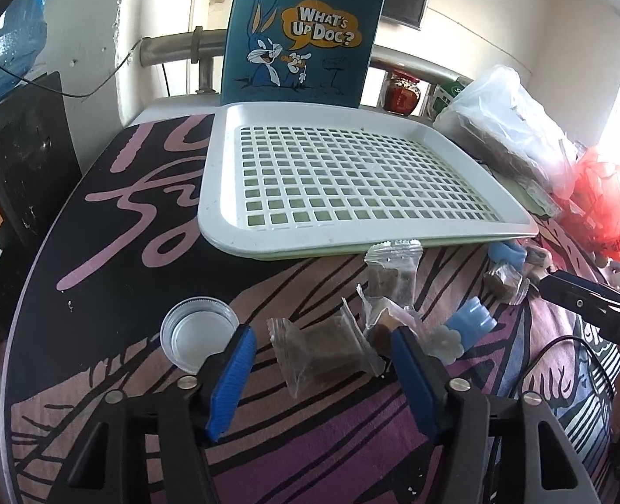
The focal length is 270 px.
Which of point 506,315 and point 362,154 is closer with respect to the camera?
point 506,315

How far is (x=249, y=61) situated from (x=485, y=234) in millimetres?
426

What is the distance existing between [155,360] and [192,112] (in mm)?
378

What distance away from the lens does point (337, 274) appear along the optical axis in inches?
6.72

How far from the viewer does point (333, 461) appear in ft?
0.305

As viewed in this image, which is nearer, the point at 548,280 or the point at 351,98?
the point at 548,280

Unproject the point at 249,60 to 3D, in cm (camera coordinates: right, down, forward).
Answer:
(-10.3, -31.8, 35.6)

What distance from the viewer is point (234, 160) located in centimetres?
23.2

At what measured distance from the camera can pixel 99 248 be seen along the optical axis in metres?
0.150

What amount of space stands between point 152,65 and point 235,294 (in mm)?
575

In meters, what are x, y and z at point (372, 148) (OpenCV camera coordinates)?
(0.074, -0.125, 0.302)

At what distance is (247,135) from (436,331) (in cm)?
26.4

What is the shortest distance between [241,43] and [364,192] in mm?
344

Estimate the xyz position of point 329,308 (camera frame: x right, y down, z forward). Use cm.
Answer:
(1.1, 3.2, 15.3)

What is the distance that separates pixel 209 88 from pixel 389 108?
1.255 feet

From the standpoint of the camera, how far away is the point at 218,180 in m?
0.163

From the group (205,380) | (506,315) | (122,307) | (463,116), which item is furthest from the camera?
(463,116)

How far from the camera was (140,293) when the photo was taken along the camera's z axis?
0.136 m

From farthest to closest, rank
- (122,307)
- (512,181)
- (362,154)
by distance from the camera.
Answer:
(512,181) → (362,154) → (122,307)

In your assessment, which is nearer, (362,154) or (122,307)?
(122,307)

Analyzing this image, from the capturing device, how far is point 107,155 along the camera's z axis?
0.783 ft

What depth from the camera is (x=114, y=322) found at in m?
0.119

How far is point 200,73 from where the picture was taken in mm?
413
